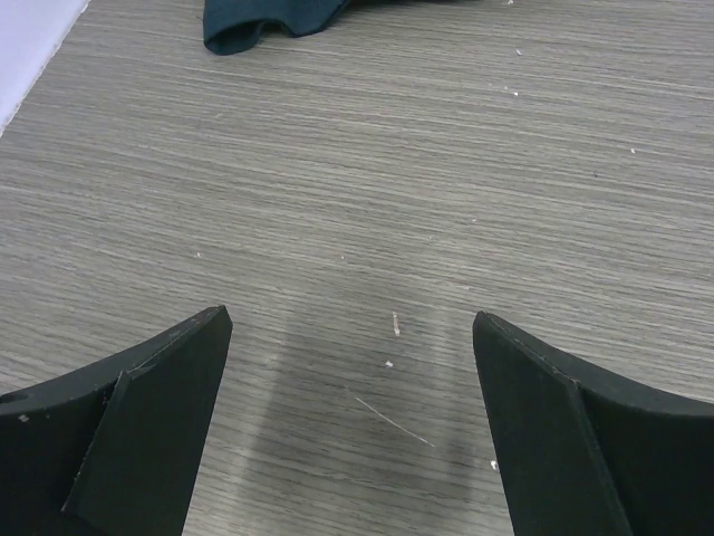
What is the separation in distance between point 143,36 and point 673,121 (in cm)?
31.0

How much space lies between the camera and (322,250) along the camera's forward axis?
0.680 feet

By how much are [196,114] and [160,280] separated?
3.95 inches

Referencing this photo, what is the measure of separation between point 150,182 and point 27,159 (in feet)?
0.253

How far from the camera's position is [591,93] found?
0.764 feet

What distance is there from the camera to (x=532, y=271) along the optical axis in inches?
7.73

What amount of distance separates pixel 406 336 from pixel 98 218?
0.167 meters

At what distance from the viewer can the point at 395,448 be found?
6.77 inches

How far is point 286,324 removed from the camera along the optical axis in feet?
0.637

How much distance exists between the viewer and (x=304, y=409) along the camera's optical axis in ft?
0.590

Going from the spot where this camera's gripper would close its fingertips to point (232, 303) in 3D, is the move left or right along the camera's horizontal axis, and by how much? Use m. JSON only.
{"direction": "left", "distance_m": 0.055}

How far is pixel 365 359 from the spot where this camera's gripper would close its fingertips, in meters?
0.043

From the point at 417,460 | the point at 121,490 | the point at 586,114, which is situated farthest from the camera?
the point at 586,114

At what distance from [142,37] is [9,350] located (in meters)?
0.199

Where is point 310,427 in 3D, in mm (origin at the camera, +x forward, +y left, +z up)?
(177, 19, -64)

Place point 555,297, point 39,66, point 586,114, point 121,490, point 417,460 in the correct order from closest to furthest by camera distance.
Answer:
point 121,490, point 417,460, point 555,297, point 586,114, point 39,66

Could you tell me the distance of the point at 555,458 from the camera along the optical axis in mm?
90

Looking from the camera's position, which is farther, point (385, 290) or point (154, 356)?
point (385, 290)

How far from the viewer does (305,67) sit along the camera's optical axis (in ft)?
0.829

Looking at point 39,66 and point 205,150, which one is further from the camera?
point 39,66

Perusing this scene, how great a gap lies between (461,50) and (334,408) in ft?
0.684

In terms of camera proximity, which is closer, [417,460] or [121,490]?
[121,490]

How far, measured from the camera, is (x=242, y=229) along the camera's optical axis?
214 millimetres

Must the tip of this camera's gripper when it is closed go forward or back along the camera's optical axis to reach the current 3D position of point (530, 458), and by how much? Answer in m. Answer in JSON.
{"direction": "back", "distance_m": 0.047}

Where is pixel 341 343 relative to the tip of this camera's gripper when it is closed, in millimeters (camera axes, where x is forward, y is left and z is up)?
(40, 4, -15)

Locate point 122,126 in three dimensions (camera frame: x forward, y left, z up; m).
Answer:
(0.245, 0.133, 0.081)

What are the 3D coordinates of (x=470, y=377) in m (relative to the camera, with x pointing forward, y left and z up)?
(0.180, -0.047, -0.045)
